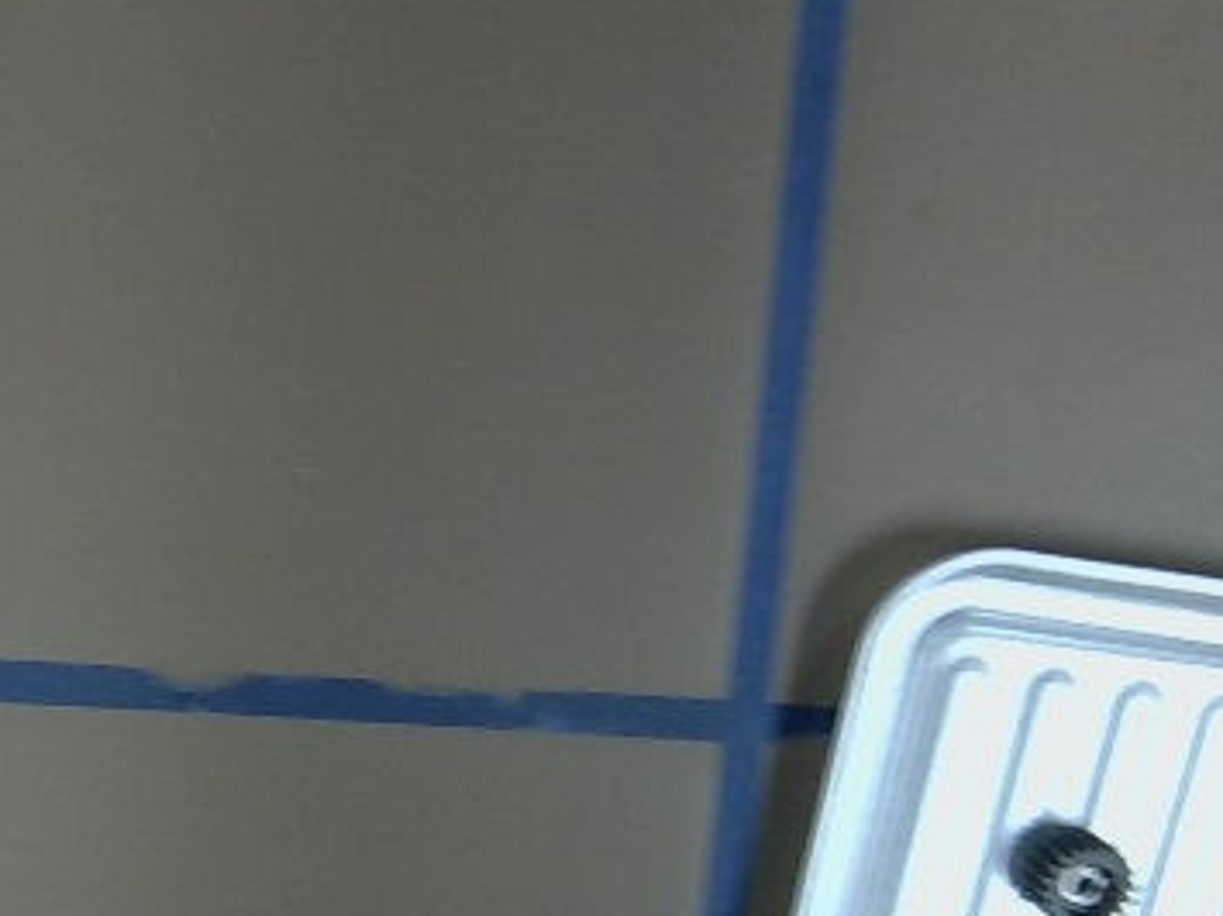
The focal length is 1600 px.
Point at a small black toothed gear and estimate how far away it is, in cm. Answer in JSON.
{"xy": [1069, 872], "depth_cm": 35.4}
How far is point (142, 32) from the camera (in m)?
0.326
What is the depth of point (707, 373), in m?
0.343
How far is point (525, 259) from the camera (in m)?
0.337
